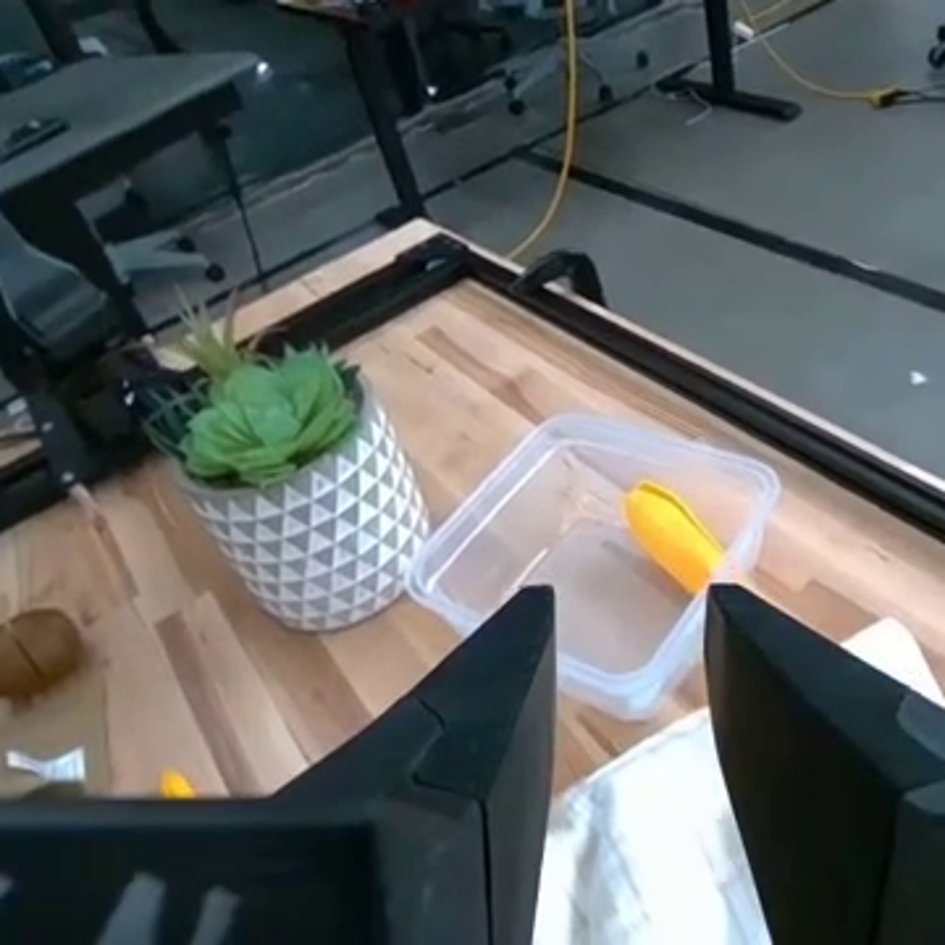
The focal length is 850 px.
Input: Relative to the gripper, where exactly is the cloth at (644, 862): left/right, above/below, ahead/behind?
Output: Right by 0.025 m, down by 0.229 m, forward by 0.187 m.
